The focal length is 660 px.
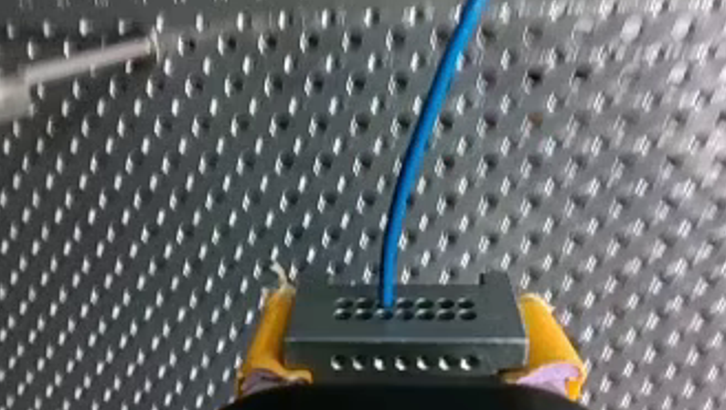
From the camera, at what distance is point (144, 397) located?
1.342 ft

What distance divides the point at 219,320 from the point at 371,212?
113 millimetres

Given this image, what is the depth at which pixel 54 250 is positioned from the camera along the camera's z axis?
1.246ft

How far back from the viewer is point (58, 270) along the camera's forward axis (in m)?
0.385

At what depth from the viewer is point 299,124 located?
0.322 m

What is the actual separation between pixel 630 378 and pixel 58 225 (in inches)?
12.39

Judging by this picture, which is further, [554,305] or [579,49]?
[554,305]

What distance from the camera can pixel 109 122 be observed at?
0.344 metres

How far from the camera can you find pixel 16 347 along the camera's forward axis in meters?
0.413

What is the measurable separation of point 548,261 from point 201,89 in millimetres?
187

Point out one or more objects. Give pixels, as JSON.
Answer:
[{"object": "black connector", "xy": [404, 338]}, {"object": "blue cable", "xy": [429, 120]}]

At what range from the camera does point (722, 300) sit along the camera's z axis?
307 millimetres

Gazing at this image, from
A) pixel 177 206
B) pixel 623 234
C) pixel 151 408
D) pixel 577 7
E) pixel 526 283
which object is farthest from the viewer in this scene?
pixel 151 408

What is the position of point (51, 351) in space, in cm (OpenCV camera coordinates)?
(-18.7, 8.9, 41.1)

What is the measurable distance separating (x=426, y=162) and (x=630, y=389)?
158mm

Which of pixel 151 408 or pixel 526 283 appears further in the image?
pixel 151 408

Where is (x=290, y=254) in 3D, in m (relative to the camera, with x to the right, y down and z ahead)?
(-0.038, 0.026, 0.349)

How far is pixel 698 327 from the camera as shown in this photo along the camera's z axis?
1.032 feet
